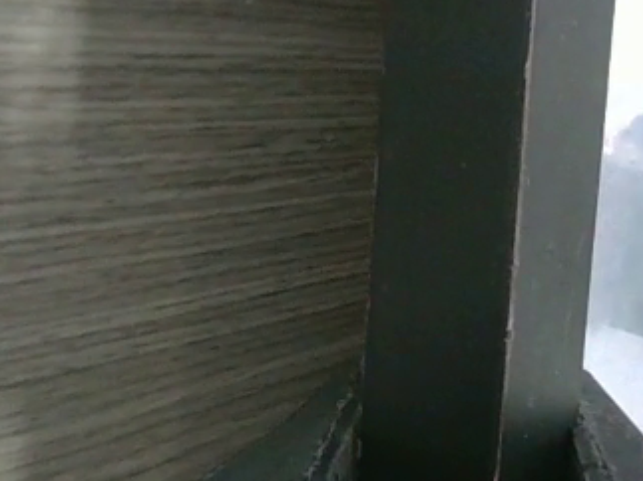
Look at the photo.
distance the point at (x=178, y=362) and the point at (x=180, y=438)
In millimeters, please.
~16 millimeters

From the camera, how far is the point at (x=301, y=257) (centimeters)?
18.5 centimeters or so.

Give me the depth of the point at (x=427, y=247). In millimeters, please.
101 millimeters.

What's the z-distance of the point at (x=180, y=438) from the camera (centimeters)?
Somewhere near 17.5 centimeters.

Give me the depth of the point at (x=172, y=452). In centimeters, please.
It's 17.5 centimeters away.

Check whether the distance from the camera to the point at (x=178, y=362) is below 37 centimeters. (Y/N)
Y

